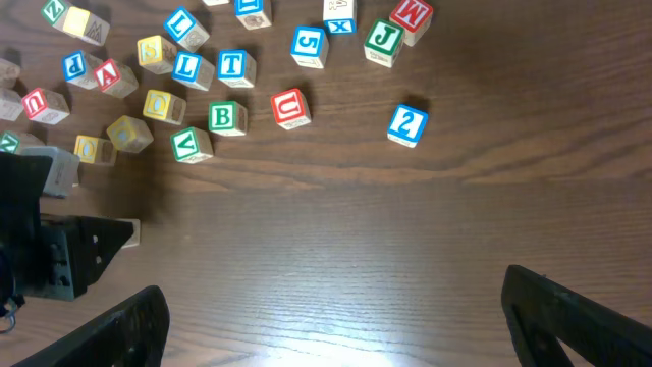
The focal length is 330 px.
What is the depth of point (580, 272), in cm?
29.9
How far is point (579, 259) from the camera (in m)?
0.300
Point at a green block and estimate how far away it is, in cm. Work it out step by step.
Position in the image: (383, 39)
Edges: (371, 31), (399, 44)
Apparent size = sqrt((399 - 371)^2 + (44 - 31)^2) = 31 px
Physical size ≈ 3.0 cm
Depth = focal length * physical size / apparent size = 330 * 3.0 / 31 = 31.9 cm
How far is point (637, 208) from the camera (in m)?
0.293
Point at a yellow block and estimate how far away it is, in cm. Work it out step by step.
Position in the image: (157, 102)
Edges: (153, 118), (160, 91)
Apparent size = sqrt((160 - 153)^2 + (118 - 91)^2) = 28 px
Physical size ≈ 3.1 cm
Depth = focal length * physical size / apparent size = 330 * 3.1 / 28 = 36.5 cm
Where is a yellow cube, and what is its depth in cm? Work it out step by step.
Position in the image: (129, 134)
Edges: (119, 118), (140, 150)
Apparent size = sqrt((140 - 119)^2 + (150 - 118)^2) = 38 px
Physical size ≈ 4.1 cm
Depth = focal length * physical size / apparent size = 330 * 4.1 / 38 = 35.6 cm
